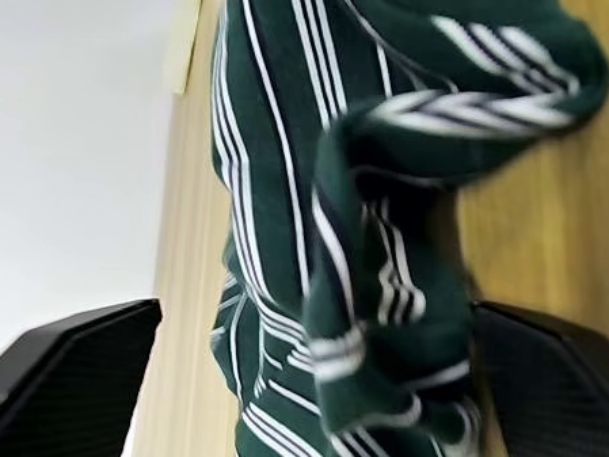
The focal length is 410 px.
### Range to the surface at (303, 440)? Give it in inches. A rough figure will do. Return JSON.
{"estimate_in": 6}

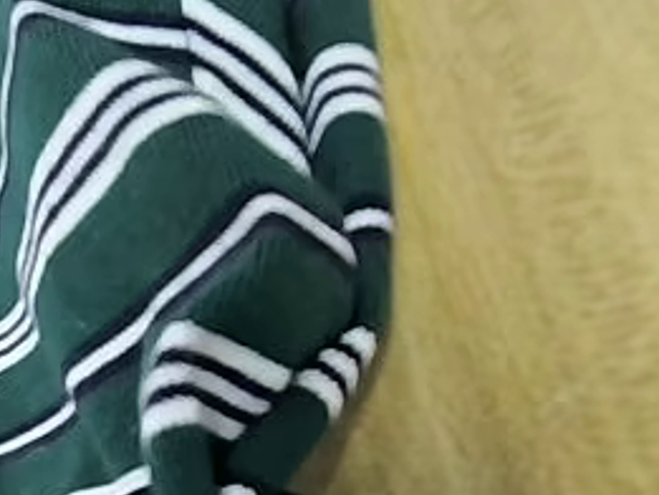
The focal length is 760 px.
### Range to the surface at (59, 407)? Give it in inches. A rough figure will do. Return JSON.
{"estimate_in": 5}

